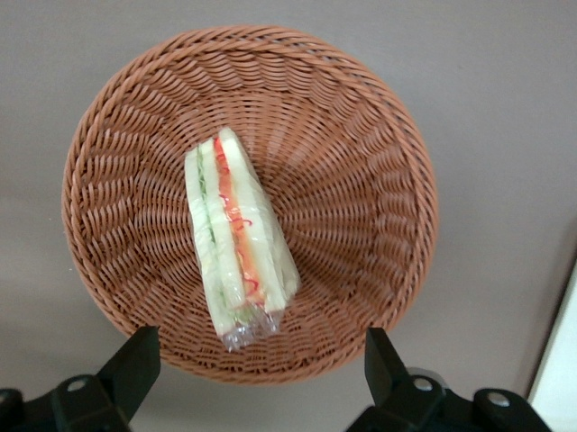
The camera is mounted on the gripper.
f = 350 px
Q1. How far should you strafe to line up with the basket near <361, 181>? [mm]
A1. 75 millimeters to the right.

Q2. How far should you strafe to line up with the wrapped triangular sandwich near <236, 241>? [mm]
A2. 22 millimeters to the left.

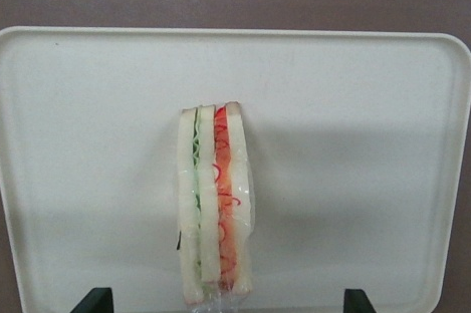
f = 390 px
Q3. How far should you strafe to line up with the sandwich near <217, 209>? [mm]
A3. 16 millimeters to the left.

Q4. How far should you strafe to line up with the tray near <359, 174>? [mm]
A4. 97 millimeters to the right.

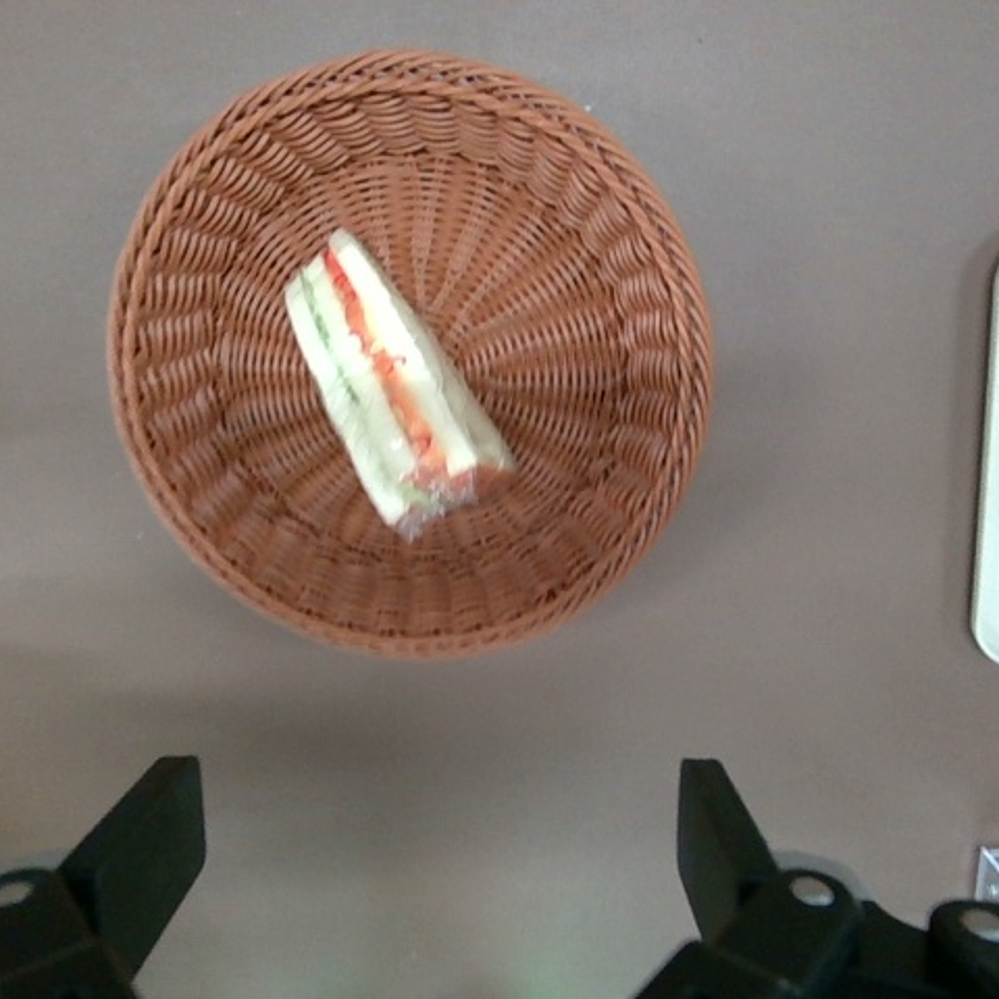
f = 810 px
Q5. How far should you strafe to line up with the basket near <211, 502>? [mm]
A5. 143 millimeters to the left.

